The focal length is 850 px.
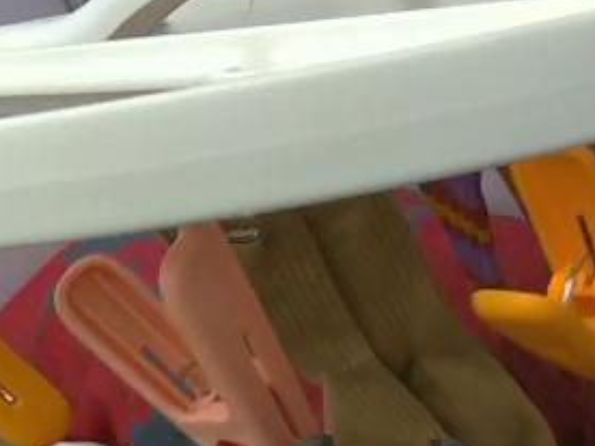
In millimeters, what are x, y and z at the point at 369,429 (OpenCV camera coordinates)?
(44, 127, 505)

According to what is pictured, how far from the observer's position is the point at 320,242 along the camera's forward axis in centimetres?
45.9

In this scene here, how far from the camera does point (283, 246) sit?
0.45 m

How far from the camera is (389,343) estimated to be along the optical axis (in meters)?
0.48

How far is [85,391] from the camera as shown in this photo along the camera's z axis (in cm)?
75.3

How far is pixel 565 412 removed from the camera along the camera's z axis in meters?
0.52

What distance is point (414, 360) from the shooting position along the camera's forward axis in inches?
19.20

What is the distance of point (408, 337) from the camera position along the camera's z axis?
482 millimetres

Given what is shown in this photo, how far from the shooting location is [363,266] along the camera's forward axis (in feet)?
1.53

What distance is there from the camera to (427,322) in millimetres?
480

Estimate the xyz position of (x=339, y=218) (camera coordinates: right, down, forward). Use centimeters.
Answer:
(2.3, -0.2, 45.3)
